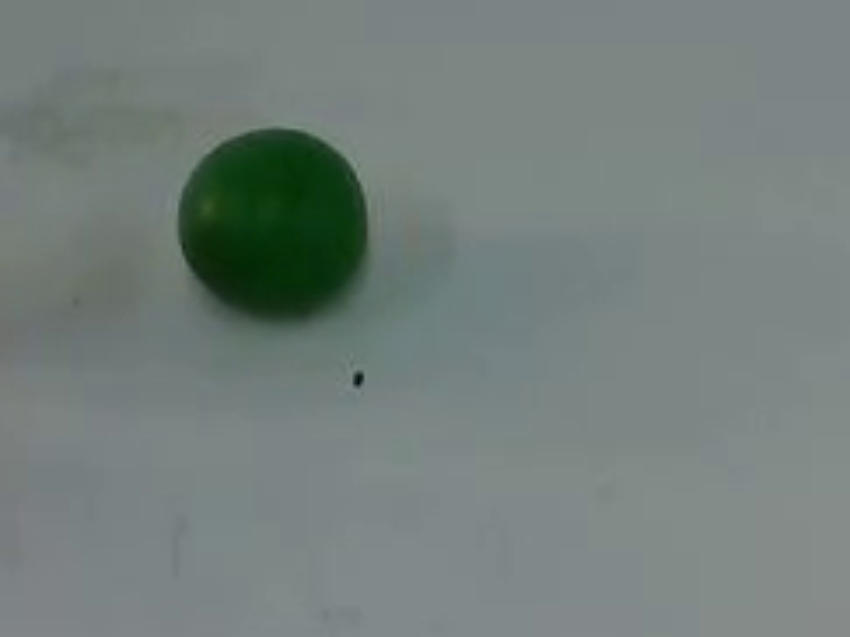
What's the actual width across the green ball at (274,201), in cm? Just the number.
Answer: 4.3
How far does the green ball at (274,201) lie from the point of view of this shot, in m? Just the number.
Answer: 0.482
